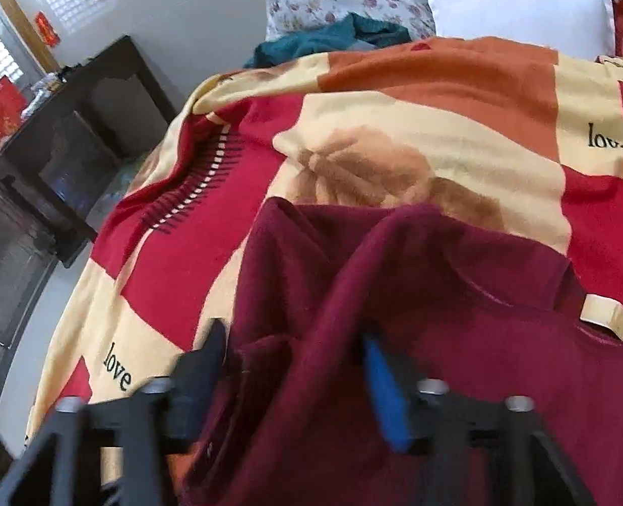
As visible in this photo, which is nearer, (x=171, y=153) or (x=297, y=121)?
(x=297, y=121)

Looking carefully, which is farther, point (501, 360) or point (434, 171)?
point (434, 171)

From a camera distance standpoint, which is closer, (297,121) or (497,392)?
(497,392)

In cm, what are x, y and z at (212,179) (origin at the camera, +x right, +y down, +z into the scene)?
(-10.8, -8.0, 32.1)

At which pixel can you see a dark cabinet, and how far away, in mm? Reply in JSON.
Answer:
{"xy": [72, 139], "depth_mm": 1546}

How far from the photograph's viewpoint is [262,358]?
0.342 ft

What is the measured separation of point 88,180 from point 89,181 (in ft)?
0.037

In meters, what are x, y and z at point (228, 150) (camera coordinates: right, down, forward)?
(-0.094, -0.118, 0.332)

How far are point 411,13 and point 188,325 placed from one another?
0.640 meters

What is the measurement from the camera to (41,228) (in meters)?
1.445

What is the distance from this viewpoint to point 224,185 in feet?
0.923

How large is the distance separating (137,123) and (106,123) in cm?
34.8

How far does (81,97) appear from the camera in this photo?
3.091ft

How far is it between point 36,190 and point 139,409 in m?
1.361

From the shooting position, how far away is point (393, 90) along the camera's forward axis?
0.249 metres

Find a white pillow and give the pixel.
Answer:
(515,3)

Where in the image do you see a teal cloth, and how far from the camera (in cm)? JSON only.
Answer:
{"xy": [329, 41], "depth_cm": 44.6}

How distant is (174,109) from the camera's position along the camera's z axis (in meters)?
1.444

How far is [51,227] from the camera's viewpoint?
1465mm

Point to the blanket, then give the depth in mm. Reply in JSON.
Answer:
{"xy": [399, 139], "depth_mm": 216}

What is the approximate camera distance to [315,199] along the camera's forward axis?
22.1 cm
